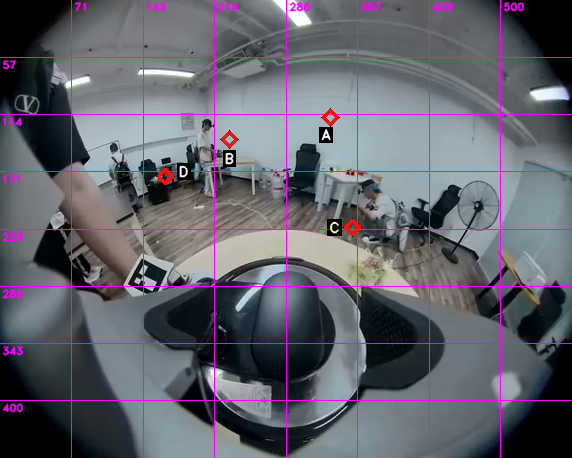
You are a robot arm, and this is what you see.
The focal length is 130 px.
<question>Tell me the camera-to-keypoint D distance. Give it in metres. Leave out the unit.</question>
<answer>3.38</answer>
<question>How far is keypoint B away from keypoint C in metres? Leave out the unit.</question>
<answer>4.40</answer>
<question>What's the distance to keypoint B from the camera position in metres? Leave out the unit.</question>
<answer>3.77</answer>
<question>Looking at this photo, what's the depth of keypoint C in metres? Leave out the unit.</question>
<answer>2.18</answer>
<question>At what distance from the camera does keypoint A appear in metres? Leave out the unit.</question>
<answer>2.23</answer>
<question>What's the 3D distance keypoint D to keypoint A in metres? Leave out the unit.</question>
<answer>4.95</answer>
